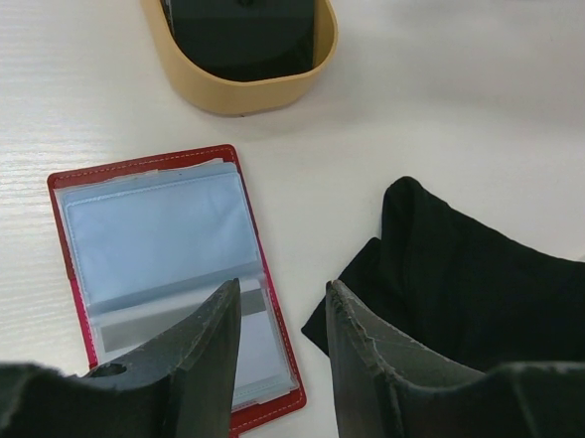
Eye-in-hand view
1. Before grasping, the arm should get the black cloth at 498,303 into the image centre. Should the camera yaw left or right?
Right.
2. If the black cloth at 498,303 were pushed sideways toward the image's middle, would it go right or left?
Left.
